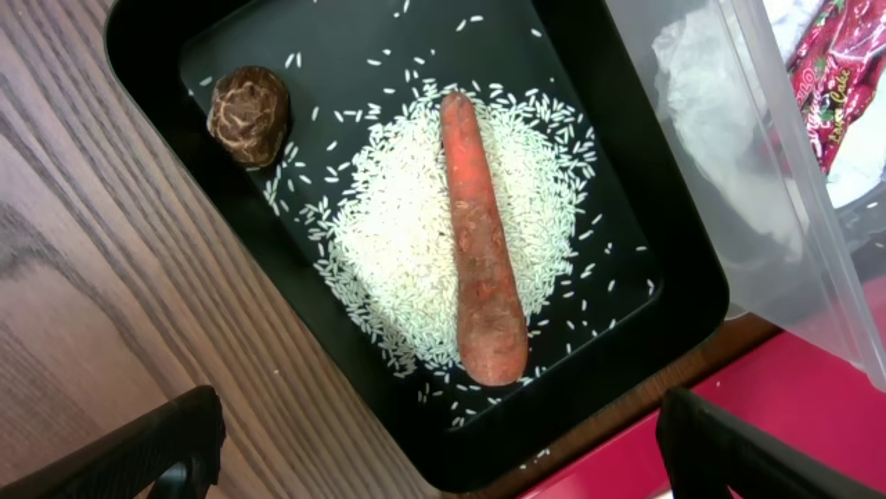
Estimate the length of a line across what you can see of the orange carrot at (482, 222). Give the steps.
Real size ≈ 13.2 cm
Edge pixels: (475, 115), (495, 384)
Size in the image = √((495 − 475)² + (384 − 115)²) = 270 px
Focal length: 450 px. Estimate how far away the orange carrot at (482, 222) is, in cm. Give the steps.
Distance from the camera = focal length × real size ÷ size in the image = 450 × 13.2 ÷ 270 = 22.0 cm
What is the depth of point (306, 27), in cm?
21.0
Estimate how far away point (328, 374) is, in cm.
25.1
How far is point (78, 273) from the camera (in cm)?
21.9
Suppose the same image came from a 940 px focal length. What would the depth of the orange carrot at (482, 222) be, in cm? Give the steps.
Distance from the camera = focal length × real size ÷ size in the image = 940 × 13.2 ÷ 270 = 46.0 cm
